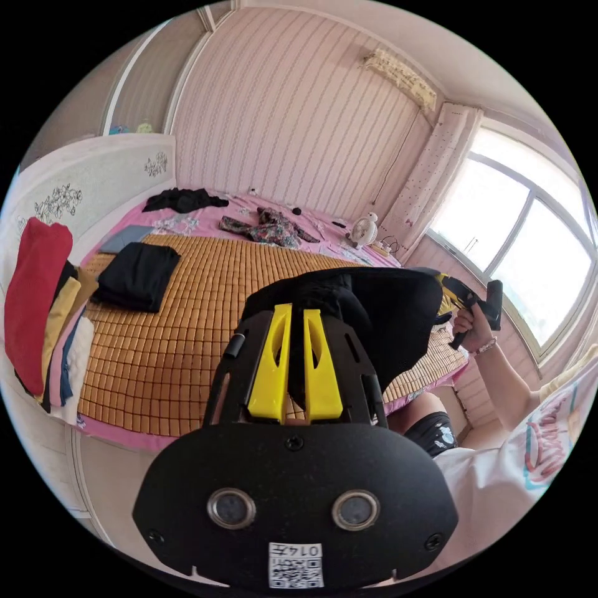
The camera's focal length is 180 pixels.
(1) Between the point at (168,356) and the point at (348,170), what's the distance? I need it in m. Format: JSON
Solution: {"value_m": 2.228}
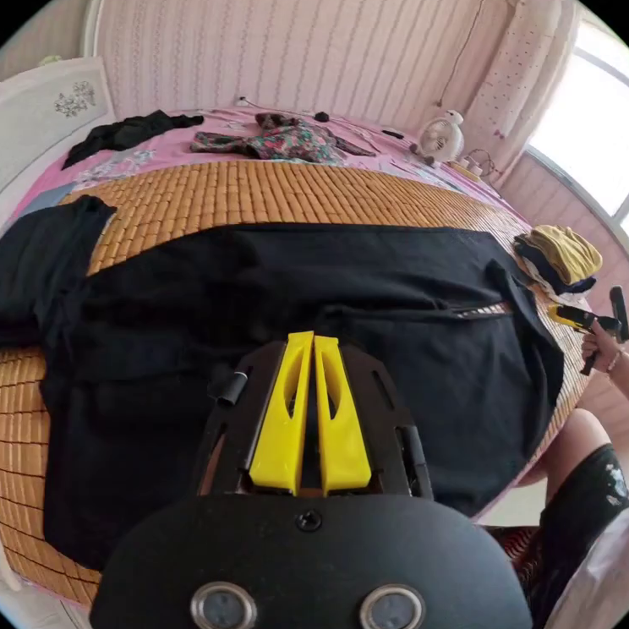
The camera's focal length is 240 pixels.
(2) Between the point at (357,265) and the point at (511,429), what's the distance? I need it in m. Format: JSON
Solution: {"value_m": 0.349}
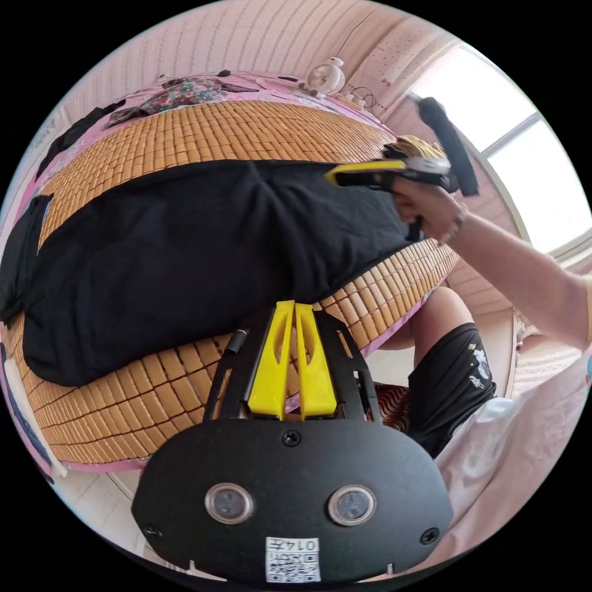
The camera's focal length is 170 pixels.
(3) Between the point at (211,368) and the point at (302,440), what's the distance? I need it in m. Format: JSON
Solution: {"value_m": 0.165}
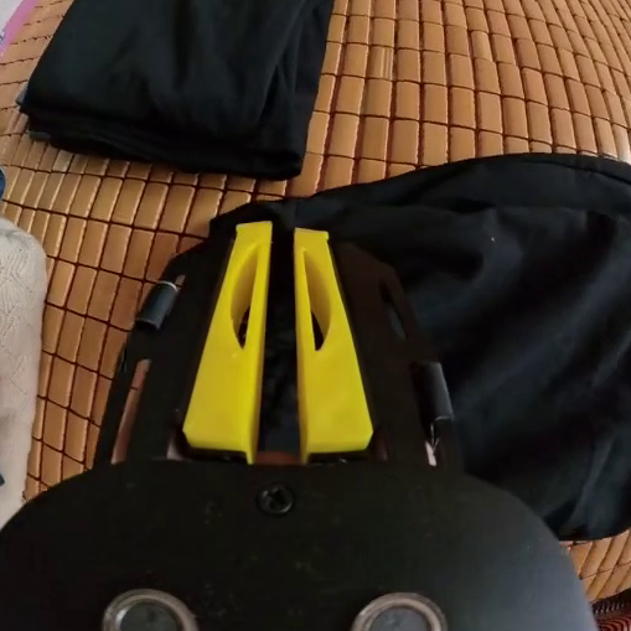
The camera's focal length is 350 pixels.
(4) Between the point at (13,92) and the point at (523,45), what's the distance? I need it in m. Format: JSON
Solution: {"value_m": 0.586}
